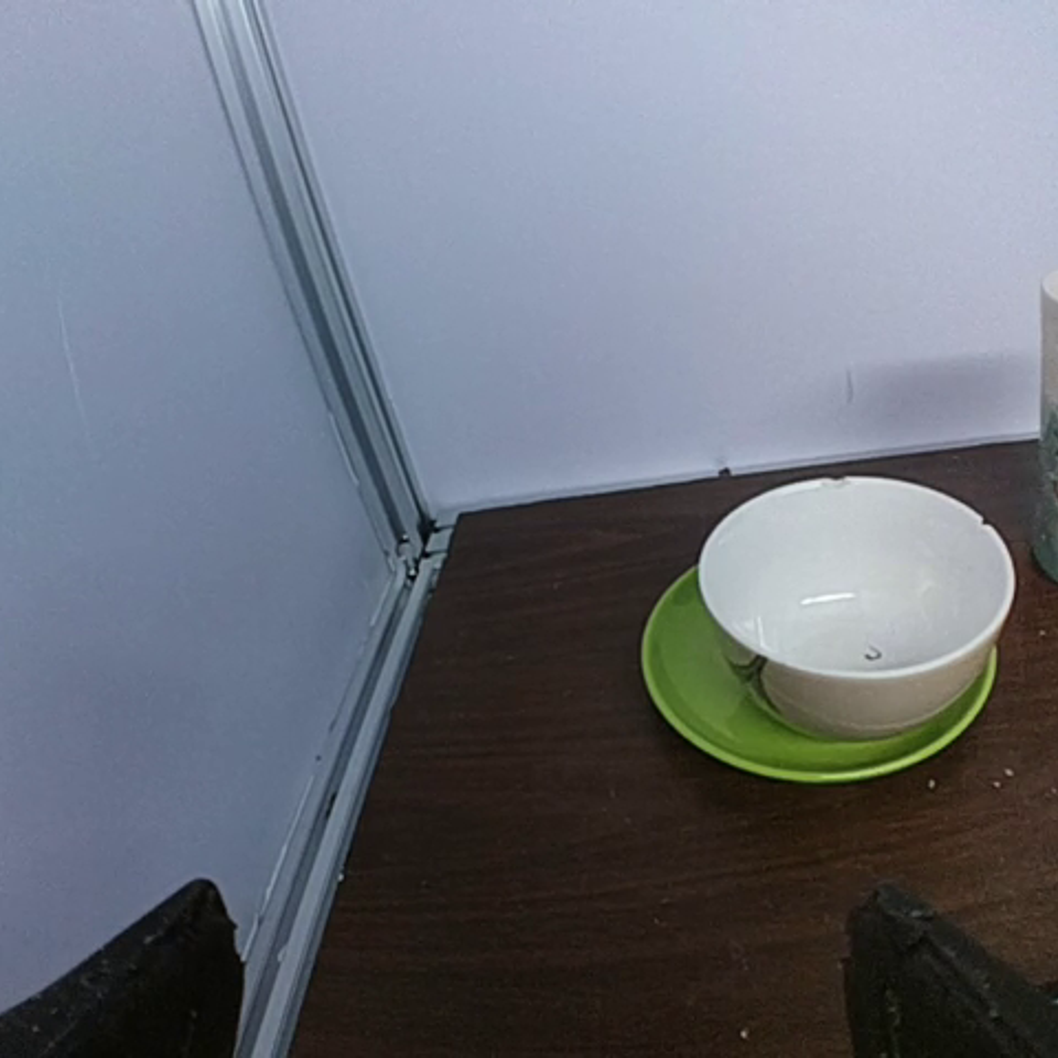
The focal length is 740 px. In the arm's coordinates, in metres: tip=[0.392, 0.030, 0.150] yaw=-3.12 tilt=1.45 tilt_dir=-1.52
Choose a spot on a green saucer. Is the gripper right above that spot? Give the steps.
Green saucer: at (704, 699)
Where the gripper would land: below the image
Offset right in the image ≈ 0.041 m
Offset up in the image ≈ 0.164 m
Image right, in the arm's axes = (cos(yaw), sin(yaw)) = (cos(-3.12), sin(-3.12)) = (-1.000, -0.022)
Image up, in the arm's axes = (-sin(yaw), cos(yaw)) = (0.022, -1.000)
Move = offset right × image right + offset up × image up = 0.041 × (-1.000, -0.022) + 0.164 × (0.022, -1.000) = (-0.037, -0.165) m
Target = tip + move = (0.392, 0.030) + (-0.037, -0.165) = (0.355, -0.135) m
Distance to move = √((-0.037)² + (-0.165)²) = 0.169 m
Lined up (within 0.02 m)? 0.169 ≥ 0.02, so no
